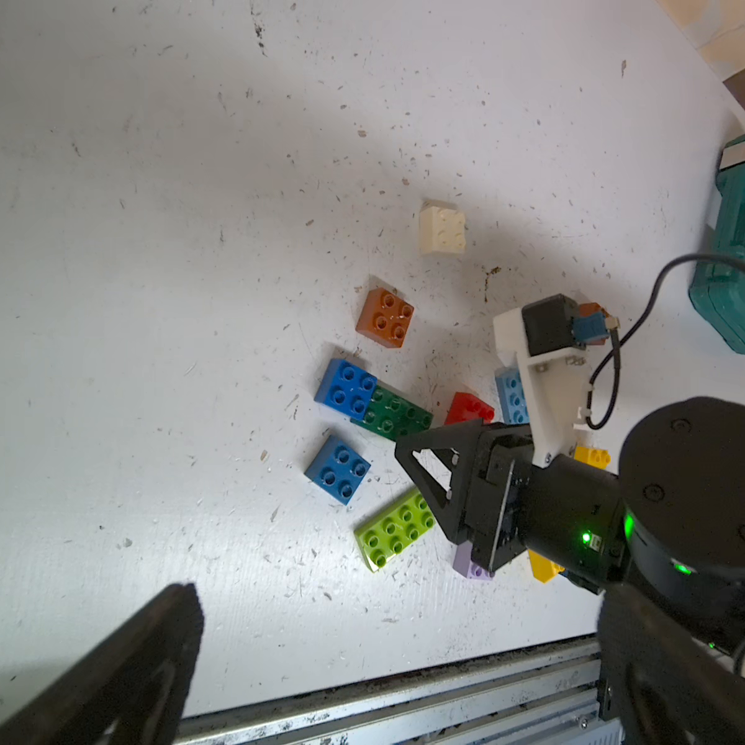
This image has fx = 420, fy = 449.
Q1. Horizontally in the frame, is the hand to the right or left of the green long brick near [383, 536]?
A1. Right.

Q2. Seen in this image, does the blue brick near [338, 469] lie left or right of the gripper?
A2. Left.

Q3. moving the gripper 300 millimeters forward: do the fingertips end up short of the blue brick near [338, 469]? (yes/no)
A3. No.

